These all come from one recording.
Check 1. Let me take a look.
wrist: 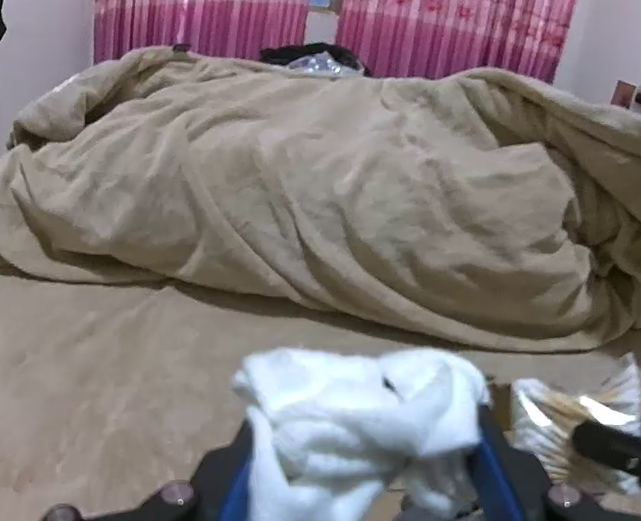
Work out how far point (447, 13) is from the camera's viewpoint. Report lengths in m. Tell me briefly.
Estimated at 2.247 meters.
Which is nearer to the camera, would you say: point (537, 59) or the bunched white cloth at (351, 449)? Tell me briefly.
The bunched white cloth at (351, 449) is nearer.
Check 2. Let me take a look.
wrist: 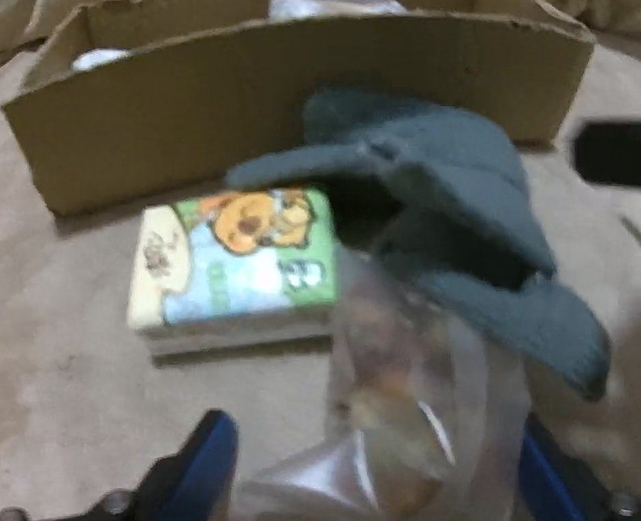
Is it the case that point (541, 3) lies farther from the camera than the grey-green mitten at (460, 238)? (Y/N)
Y
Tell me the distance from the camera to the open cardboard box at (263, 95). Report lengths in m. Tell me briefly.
Around 0.145 meters.
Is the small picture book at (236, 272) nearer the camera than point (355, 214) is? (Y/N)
Y
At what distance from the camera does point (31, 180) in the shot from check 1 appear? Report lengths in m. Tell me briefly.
About 0.450 meters from the camera.
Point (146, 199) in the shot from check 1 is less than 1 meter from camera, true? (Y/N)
Y
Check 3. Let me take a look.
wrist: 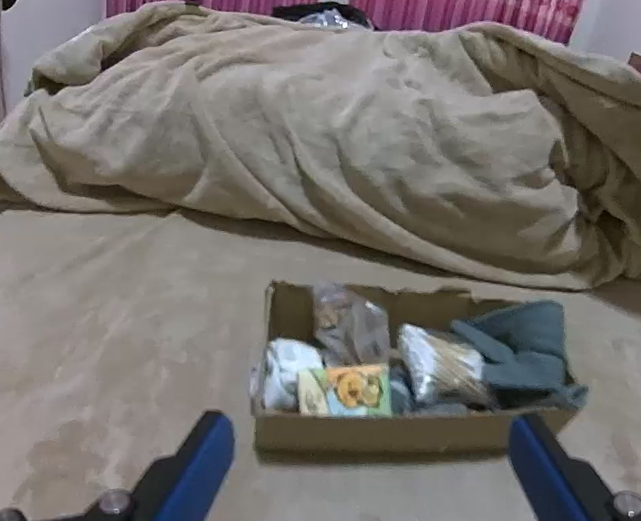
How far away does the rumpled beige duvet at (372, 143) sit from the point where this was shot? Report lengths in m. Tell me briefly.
The rumpled beige duvet at (372, 143) sits about 0.461 meters away.
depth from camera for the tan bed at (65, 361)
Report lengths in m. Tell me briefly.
Somewhere near 0.326 meters.
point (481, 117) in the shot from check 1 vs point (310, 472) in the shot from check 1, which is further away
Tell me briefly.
Point (481, 117) in the shot from check 1 is farther.
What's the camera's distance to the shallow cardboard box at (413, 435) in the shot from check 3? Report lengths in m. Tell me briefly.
Close to 0.272 meters.
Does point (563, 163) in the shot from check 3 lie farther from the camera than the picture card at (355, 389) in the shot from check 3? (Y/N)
Y
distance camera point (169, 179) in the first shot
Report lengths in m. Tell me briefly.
Roughly 0.438 meters from the viewpoint.
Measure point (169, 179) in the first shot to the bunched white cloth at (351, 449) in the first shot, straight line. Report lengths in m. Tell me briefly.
0.408 meters or so.
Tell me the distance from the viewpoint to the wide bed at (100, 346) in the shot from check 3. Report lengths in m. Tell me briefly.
Estimated at 0.346 meters.
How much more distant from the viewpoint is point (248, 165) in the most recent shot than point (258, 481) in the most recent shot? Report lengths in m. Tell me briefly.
Around 0.203 meters deeper.
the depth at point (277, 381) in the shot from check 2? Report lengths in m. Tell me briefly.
Roughly 0.125 meters from the viewpoint.
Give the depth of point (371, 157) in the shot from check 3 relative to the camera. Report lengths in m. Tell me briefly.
Depth: 0.459 meters.
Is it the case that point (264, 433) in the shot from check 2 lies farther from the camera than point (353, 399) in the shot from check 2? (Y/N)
Y
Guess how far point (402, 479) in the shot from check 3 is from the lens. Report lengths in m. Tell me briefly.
About 0.280 meters from the camera.
